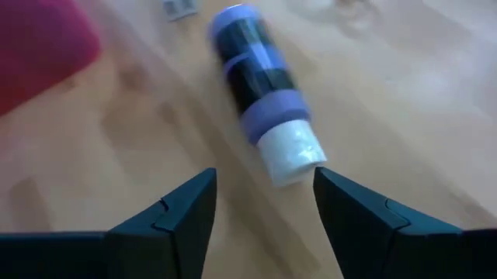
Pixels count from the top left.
If one sentence says the red bottle seen at x=49, y=41 is not left of centre and another says the red bottle seen at x=49, y=41 is not right of centre, which sentence is correct, the second or the first?
Options: the first | the second
=> the second
With left and right reversed by mistake, which of the small purple white-capped paint bottle seen at x=273, y=109 or the red bottle seen at x=49, y=41 would be picked as 'the one on the left'?
Options: the red bottle | the small purple white-capped paint bottle
=> the small purple white-capped paint bottle
